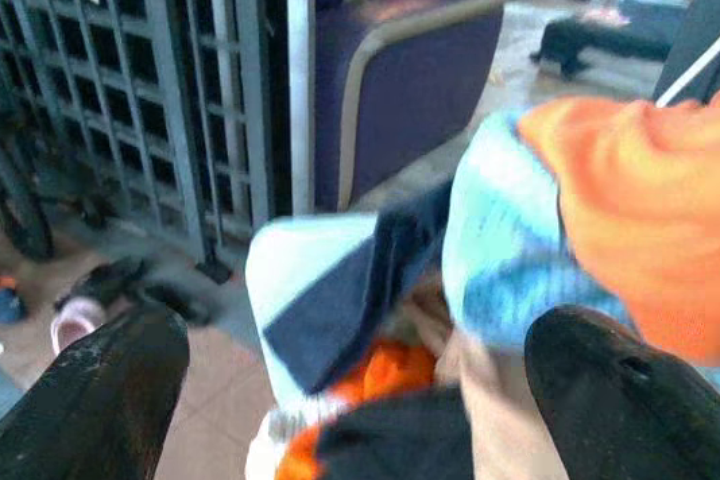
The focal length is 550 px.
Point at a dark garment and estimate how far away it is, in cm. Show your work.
Pixel: (324, 332)
Opposite edges: (289, 368), (448, 207)
Size in pixels = √((448 − 289)² + (368 − 207)²) = 226 px
True size ≈ 11.5 cm
Distance = focal length × true size ÷ size in pixels = 550 × 11.5 ÷ 226 = 28.0 cm
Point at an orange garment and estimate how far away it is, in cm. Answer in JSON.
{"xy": [654, 180], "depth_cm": 18.5}
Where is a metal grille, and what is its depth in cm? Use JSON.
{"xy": [135, 82], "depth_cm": 106.7}
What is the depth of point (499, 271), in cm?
19.9
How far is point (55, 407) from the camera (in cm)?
6.5
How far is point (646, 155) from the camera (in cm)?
19.3
